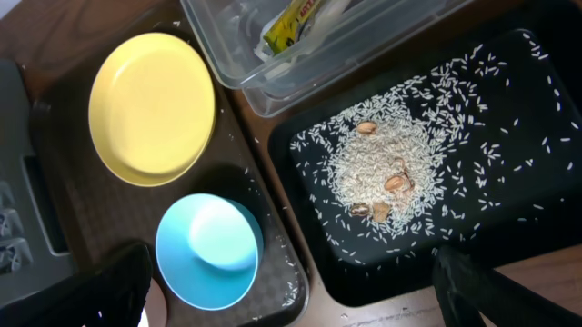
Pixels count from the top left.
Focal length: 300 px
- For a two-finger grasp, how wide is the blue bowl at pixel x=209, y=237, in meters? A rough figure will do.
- Looks like 0.12m.
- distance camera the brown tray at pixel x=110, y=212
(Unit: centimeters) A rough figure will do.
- Roughly 39cm.
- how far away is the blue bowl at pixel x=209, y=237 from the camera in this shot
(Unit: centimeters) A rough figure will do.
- Roughly 35cm from the viewpoint.
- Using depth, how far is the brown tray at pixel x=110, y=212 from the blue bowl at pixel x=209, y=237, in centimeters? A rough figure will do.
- My estimate is 15cm.
